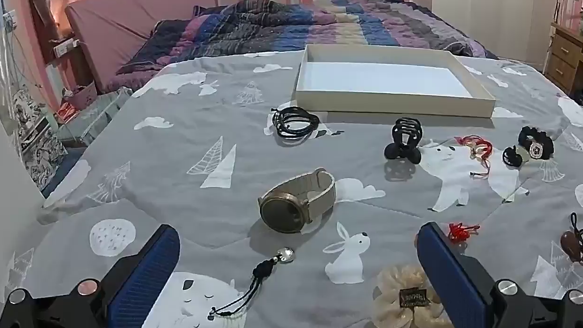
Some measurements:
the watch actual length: 0.083 m
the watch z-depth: 0.254 m
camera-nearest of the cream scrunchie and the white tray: The cream scrunchie
